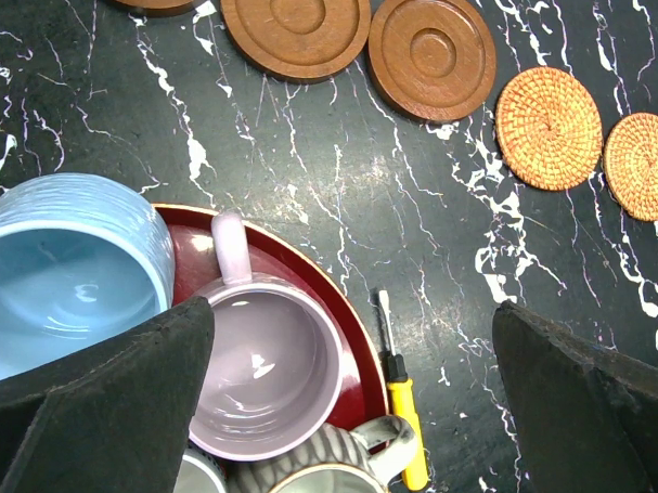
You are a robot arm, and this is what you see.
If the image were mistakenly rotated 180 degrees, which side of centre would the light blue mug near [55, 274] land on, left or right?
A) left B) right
B)
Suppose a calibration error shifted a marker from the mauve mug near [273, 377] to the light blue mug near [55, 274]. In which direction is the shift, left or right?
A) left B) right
A)
